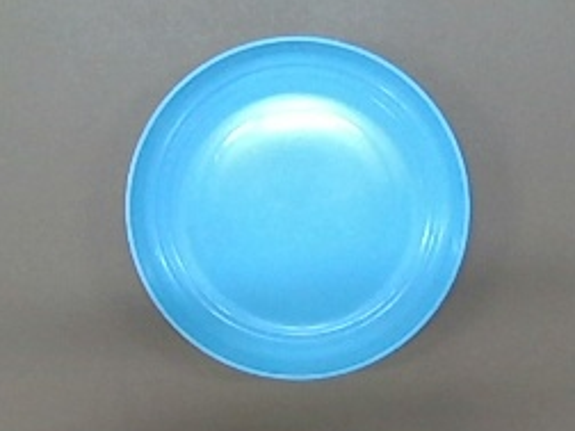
Q1. the blue plate at pixel (297, 183), width
Measure in inches.
A1. 7.7 inches

Q2. please estimate depth for the blue plate at pixel (297, 183)
Measure in inches.
A2. 20.5 inches

